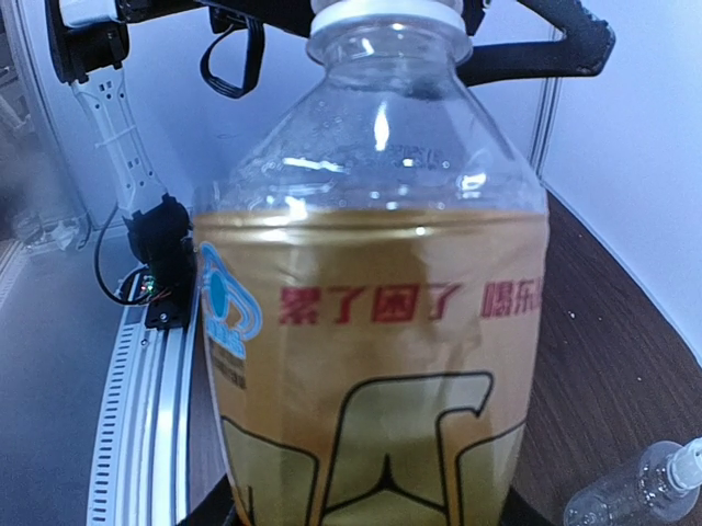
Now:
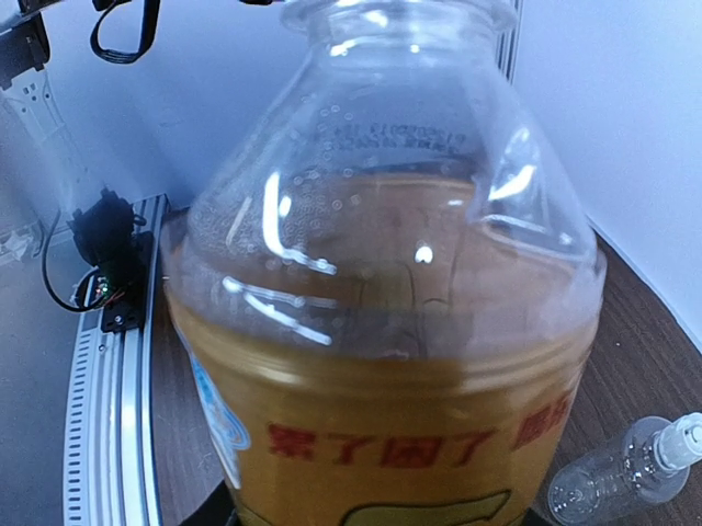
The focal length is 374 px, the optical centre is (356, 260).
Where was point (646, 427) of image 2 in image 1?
[660, 451]
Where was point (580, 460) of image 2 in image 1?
[595, 484]
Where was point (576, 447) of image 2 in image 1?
[592, 472]
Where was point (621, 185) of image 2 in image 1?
[652, 226]
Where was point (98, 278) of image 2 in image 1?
[143, 277]
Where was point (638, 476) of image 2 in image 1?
[652, 495]
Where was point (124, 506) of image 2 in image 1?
[153, 494]
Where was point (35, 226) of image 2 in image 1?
[83, 219]
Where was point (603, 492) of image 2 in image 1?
[616, 514]
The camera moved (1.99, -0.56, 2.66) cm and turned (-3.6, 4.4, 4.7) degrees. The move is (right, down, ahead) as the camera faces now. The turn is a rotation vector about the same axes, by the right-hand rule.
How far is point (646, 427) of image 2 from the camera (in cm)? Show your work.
Same point in image 1: (660, 451)
Lens distortion: too large to triangulate
Depth by eye ≈ 19.0 cm
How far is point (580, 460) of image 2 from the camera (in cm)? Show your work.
Same point in image 1: (595, 484)
Lens distortion: too large to triangulate
Depth by eye ≈ 26.1 cm
